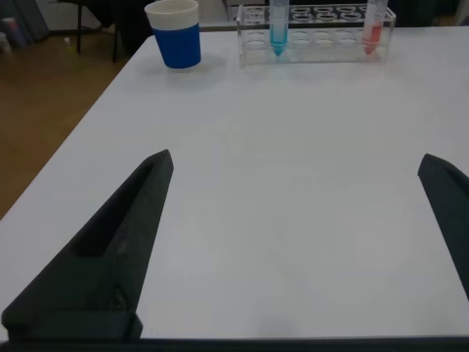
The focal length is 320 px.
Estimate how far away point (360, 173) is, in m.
0.322
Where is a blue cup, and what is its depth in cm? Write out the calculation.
Position in the image: (172, 14)
Edges: (155, 36), (198, 33)
Span in the image = √((198 − 155)² + (36 − 33)²) = 43 px
True span ≈ 6.2 cm
Distance = focal length × true span / span in the image = 320 × 6.2 / 43 = 46.1 cm
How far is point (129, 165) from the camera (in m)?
0.338
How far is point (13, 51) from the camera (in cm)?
247.8
